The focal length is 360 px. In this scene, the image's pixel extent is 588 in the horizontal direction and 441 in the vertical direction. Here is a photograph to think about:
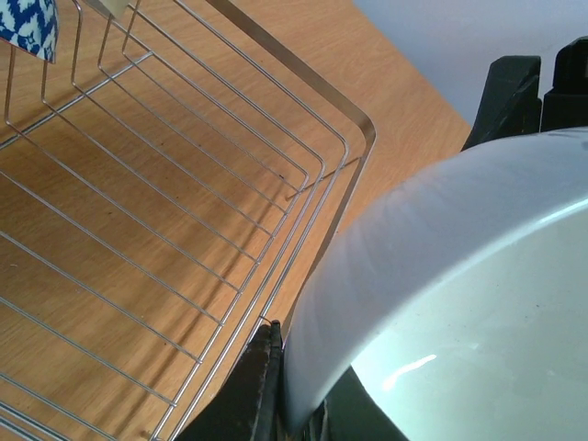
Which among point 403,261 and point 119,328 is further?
point 119,328

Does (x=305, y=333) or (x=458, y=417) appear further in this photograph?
(x=458, y=417)

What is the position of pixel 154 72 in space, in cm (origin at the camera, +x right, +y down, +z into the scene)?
(-13.8, -14.8, 36.2)

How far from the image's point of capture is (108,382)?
0.231 metres

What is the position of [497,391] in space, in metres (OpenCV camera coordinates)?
(0.077, 0.065, 0.133)

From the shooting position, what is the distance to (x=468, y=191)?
67mm

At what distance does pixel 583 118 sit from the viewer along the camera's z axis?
14.8 centimetres

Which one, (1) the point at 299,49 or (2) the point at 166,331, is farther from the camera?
(1) the point at 299,49

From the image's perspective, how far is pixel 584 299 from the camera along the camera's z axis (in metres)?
0.114

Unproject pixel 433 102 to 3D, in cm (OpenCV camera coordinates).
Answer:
(25.5, -20.7, 64.3)

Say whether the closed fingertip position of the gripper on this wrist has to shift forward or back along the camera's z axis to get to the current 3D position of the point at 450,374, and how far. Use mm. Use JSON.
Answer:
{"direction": "forward", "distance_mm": 37}

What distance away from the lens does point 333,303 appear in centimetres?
7.2

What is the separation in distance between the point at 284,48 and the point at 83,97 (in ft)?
0.588

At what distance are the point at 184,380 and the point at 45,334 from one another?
94 mm

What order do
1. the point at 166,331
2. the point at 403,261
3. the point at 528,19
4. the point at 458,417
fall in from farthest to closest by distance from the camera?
the point at 528,19 > the point at 166,331 > the point at 458,417 > the point at 403,261

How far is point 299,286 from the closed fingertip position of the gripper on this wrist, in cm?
24.2

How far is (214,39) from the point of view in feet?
1.405

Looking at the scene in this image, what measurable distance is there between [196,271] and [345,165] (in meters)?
0.236

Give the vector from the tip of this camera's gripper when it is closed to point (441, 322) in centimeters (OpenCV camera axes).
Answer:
(5.3, 0.4, 3.2)

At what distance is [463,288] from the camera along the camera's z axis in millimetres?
120

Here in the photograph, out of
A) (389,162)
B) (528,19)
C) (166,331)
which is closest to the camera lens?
(166,331)

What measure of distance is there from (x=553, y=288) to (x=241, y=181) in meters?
0.281

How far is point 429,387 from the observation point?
0.434 feet

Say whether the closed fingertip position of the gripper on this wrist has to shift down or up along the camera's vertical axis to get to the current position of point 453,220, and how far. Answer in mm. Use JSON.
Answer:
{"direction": "up", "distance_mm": 33}

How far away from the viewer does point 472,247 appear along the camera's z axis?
5.7cm

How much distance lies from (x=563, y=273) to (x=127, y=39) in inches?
15.81

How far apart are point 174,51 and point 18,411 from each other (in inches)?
13.56
